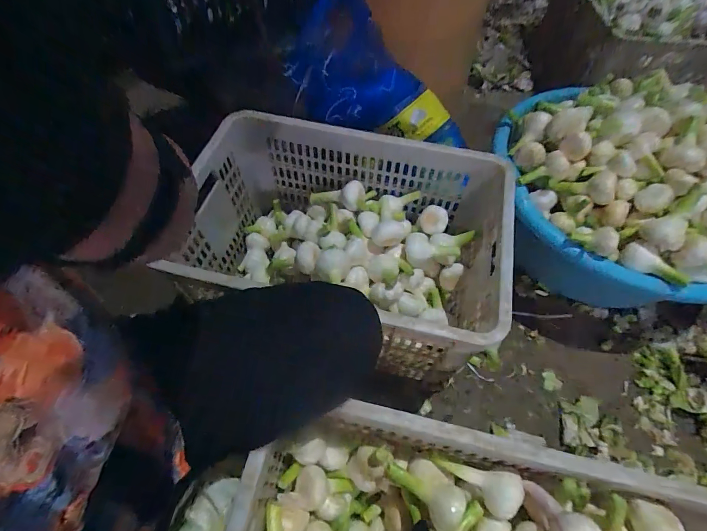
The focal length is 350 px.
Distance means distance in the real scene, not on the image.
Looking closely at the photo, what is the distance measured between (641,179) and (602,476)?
515 mm

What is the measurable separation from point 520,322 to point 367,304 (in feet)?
1.639

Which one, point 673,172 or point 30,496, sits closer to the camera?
point 30,496

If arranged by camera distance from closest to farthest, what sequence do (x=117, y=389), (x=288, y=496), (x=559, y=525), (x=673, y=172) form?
(x=117, y=389), (x=559, y=525), (x=288, y=496), (x=673, y=172)

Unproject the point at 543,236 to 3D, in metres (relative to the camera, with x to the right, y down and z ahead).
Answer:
(0.333, -0.051, 0.624)

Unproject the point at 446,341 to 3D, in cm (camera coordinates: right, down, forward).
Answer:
(12.3, 10.1, 46.8)

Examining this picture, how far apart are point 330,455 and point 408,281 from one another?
1.025 feet

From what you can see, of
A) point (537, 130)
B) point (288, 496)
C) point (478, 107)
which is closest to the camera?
point (288, 496)

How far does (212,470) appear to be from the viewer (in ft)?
1.579

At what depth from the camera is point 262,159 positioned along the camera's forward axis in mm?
762

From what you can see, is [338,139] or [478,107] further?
[478,107]

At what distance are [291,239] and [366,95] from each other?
0.334 meters

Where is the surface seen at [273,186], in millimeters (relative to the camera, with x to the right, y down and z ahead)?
(-186, -183, 820)

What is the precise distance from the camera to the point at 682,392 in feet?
2.237

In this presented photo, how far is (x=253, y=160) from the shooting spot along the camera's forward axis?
2.510 feet

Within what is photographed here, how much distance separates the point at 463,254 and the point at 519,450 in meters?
0.386

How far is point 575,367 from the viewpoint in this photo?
2.375 feet

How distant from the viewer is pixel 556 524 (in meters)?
0.365

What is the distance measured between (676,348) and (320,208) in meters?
0.770

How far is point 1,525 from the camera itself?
7.02 inches

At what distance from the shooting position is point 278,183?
808 millimetres

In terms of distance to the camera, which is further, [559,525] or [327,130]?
[327,130]

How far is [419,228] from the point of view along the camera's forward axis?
2.333 feet
